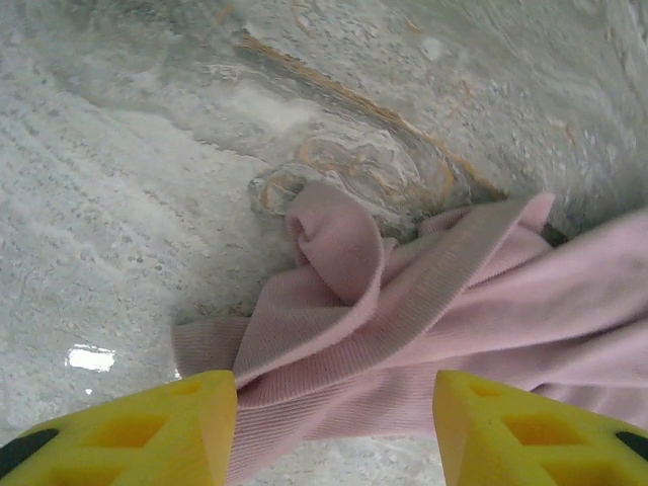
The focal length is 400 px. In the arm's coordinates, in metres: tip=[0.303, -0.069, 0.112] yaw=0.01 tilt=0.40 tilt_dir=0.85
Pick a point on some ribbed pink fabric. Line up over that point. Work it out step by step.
Ribbed pink fabric: pixel (340, 349)
Spot straight below the gripper: (285, 301)
Error right in the image ≈ 0.019 m
Error up in the image ≈ -0.016 m
Image right, in the arm's axes = (cos(yaw), sin(yaw)) = (cos(0.01), sin(0.01)) = (1.000, 0.010)
Image up, in the arm's axes = (-sin(yaw), cos(yaw)) = (-0.010, 1.000)
Move = error right · image right + error up · image up = 0.019 · (1.000, 0.010) + (-0.016) · (-0.010, 1.000) = (0.019, -0.016) m
Goal = tip + move = (0.303, -0.069) + (0.019, -0.016) = (0.322, -0.085) m
Distance to move = √(0.019² + (-0.016)²) = 0.025 m
Already lined up (within 0.02 m)? 0.025 ≥ 0.02, so no
